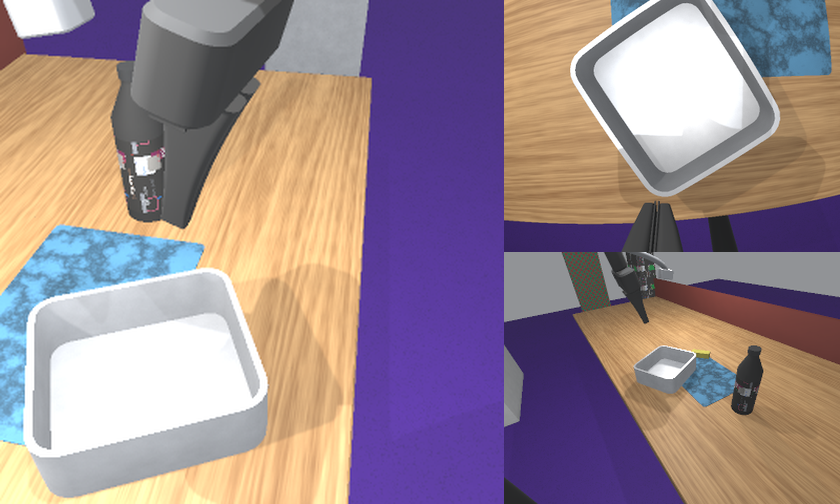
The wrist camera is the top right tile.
| sensor-to-bin near (x=675, y=90) distance | 326mm |
| the spot at (x=742, y=8) distance from the bin near (x=675, y=90) | 141mm |
| the spot at (x=719, y=213) depth (from camera) | 362mm |
| the spot at (x=684, y=131) depth estimate | 336mm |
| depth to the spot at (x=742, y=8) | 303mm |
| the spot at (x=545, y=199) distance from viewpoint | 375mm |
| the spot at (x=816, y=62) distance to camera | 310mm |
| estimated 3D distance, the spot at (x=545, y=199) to the spot at (x=721, y=114) | 308mm |
